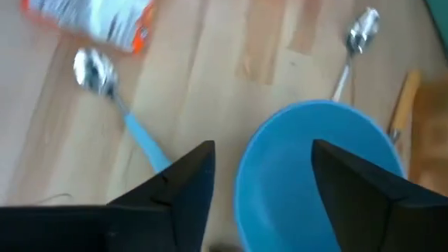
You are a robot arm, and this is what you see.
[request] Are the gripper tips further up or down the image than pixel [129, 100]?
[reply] The gripper tips are further down in the image.
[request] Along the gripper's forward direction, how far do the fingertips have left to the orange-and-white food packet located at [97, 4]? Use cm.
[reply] Roughly 12.8cm ahead of the tips.
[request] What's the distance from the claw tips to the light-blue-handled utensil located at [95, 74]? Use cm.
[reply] The fingertips are 19.5cm from the light-blue-handled utensil located at [95, 74].
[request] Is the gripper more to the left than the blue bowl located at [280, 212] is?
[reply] Yes
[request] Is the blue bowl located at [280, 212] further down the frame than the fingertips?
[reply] Yes.
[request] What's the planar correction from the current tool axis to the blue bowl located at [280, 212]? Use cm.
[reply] In the gripper's own frame, pointing the fingers straight at the blue bowl located at [280, 212] calls for a shift of 2.3cm to the right and 12.3cm down.
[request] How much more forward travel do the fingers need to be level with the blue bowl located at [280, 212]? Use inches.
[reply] Estimated 3.9in.
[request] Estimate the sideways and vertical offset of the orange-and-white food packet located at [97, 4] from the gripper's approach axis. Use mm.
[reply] Aligning the claw with the orange-and-white food packet located at [97, 4] in the gripper's own frame takes 133mm to the left and 65mm up.
